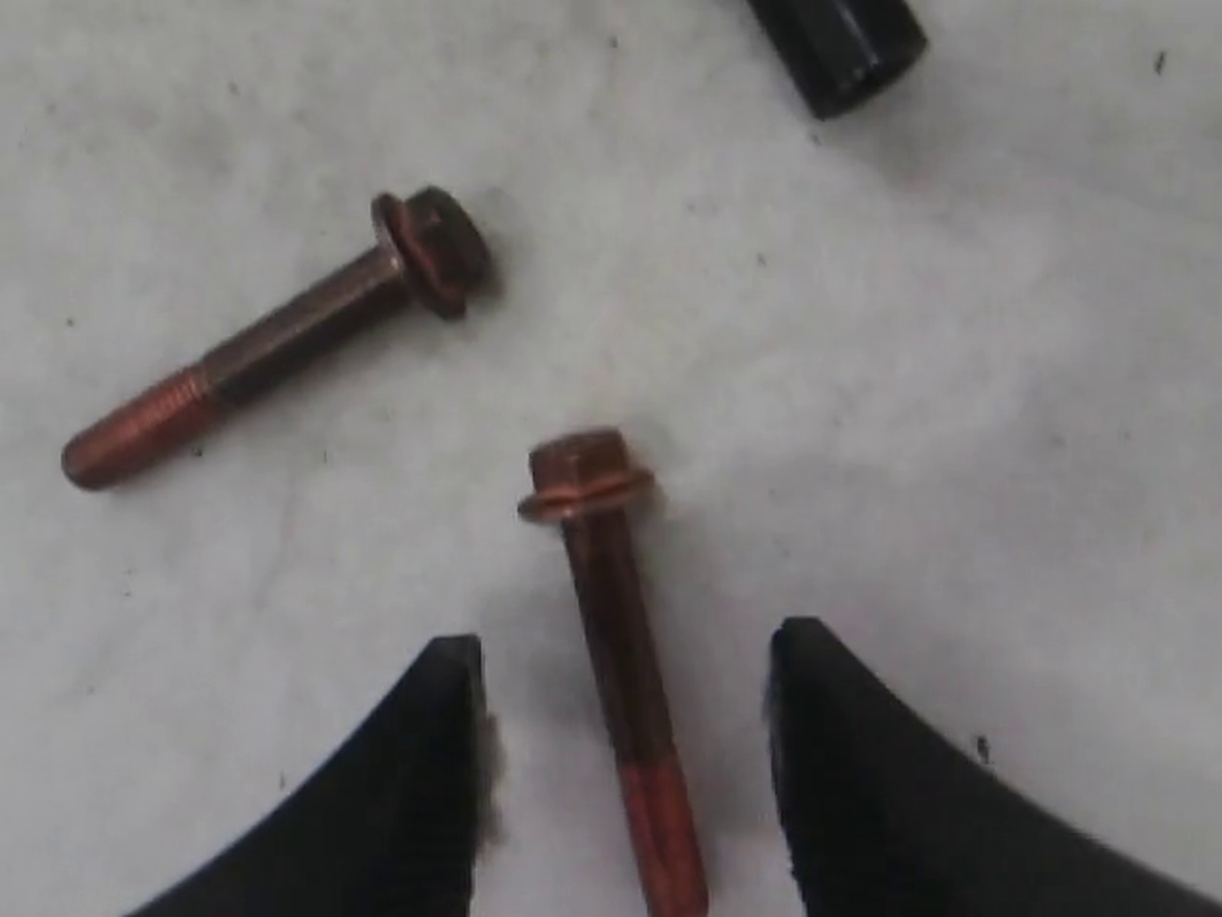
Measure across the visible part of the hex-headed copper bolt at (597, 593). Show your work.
Physical span ≈ 6.3 cm
Edges: (576, 431), (632, 848)
Apparent span = √((632 - 576)² + (848 - 431)²) = 421 px
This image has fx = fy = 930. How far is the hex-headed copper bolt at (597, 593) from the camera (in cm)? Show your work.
Distance from the camera = focal length × physical span / apparent span = 930 × 6.3 / 421 = 13.9 cm
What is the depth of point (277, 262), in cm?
14.8
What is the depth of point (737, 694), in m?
0.143
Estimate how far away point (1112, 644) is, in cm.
13.8
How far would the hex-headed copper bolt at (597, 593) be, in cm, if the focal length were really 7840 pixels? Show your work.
Distance from the camera = focal length × physical span / apparent span = 7840 × 6.3 / 421 = 117.3 cm
